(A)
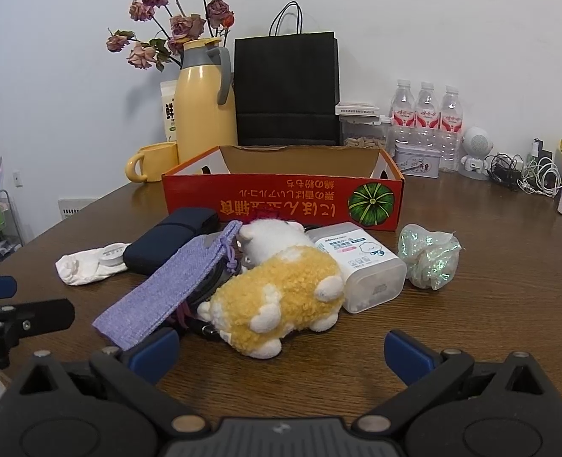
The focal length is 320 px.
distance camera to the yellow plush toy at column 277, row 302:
20 cm.
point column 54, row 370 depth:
6 cm.
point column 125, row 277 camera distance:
31 cm.
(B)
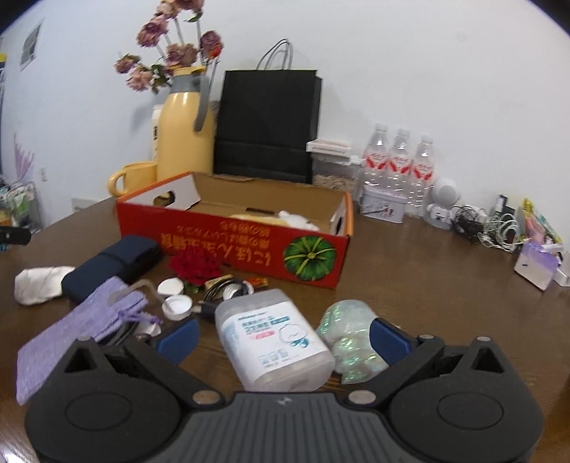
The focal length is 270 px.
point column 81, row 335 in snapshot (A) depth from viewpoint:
23 cm.
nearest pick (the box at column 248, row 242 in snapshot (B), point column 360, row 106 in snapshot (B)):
The box at column 248, row 242 in snapshot (B).
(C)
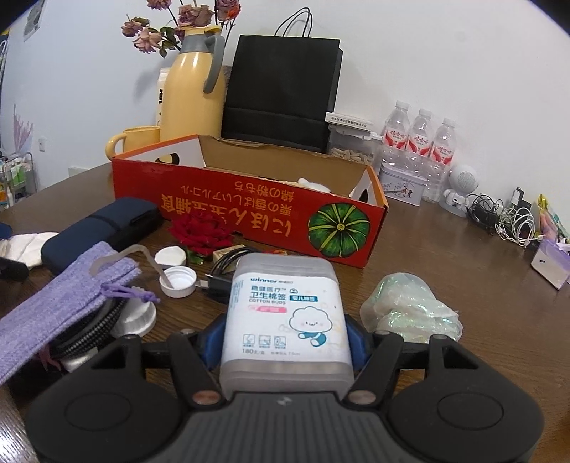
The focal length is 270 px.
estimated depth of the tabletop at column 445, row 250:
36 cm.
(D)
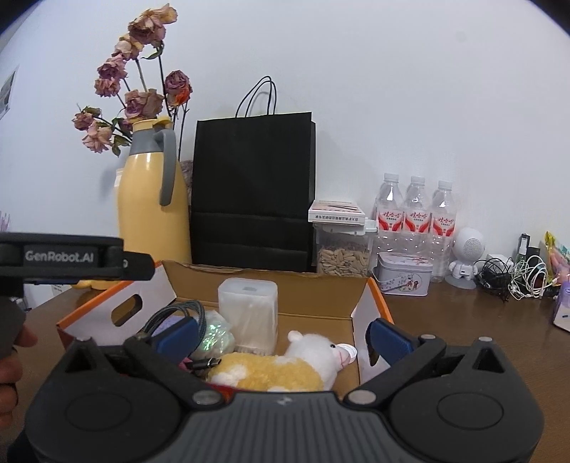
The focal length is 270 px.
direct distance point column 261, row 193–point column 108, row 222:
59 cm.
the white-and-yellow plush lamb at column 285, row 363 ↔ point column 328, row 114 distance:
53 cm.
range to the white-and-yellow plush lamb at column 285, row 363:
20 cm.
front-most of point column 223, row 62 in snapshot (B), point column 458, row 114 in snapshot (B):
Point column 458, row 114 in snapshot (B).
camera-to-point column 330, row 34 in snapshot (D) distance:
46 cm.
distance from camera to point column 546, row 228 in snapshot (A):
41 cm.
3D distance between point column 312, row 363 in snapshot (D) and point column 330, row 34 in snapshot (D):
68 cm.
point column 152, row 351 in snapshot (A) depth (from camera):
10 cm.
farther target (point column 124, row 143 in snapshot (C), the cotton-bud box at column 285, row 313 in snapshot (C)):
Point column 124, row 143 in snapshot (C).
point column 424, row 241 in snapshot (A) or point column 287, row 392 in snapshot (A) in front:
Point column 287, row 392 in snapshot (A).
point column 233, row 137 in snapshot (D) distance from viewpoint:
48 cm.
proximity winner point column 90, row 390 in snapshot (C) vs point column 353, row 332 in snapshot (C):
Point column 90, row 390 in snapshot (C).
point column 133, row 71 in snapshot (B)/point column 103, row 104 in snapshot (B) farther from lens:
Point column 103, row 104 in snapshot (B).
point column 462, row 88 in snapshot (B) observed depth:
48 cm.
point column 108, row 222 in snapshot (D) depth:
73 cm.
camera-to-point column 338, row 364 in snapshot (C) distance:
10 cm.
